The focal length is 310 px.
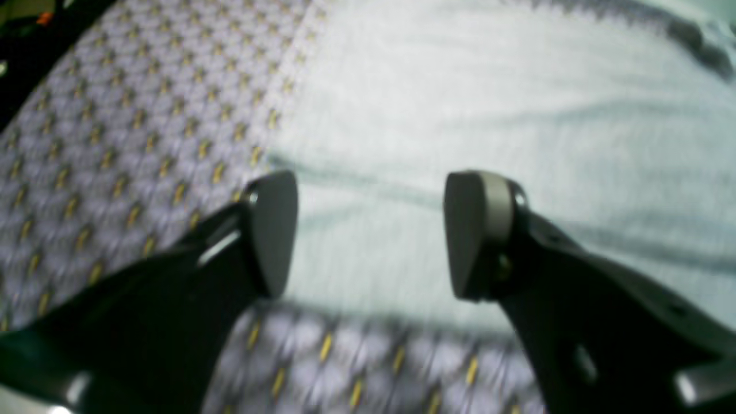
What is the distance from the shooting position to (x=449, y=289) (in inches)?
7.34

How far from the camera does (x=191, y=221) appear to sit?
0.650ft

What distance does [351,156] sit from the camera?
225 millimetres

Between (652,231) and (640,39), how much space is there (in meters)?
0.234

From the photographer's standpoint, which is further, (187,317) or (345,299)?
(345,299)

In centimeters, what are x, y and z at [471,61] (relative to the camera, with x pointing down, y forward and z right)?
(-14.1, 29.5, 9.2)

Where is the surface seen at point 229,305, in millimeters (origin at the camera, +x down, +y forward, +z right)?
(24, 77, -36)

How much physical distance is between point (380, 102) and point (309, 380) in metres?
0.207

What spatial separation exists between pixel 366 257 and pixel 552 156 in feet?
0.563

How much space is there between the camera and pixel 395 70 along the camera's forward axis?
0.925 ft

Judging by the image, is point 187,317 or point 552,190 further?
point 552,190

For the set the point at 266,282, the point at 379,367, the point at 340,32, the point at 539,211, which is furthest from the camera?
the point at 340,32

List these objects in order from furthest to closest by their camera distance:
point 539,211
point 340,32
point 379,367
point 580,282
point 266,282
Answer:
point 340,32 → point 539,211 → point 379,367 → point 266,282 → point 580,282

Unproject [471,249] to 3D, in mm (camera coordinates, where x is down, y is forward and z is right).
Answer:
(11, 88, 27)

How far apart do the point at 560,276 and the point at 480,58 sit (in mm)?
286

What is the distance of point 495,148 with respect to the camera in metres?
0.244

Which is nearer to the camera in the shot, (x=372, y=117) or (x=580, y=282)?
(x=580, y=282)

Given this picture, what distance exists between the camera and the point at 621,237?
0.211 meters

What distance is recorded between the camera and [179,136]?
23.1cm

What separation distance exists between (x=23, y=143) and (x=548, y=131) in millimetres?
399

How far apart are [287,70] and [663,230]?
315 mm

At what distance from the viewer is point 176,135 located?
23.2cm

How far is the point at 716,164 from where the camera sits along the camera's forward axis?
23.8 cm
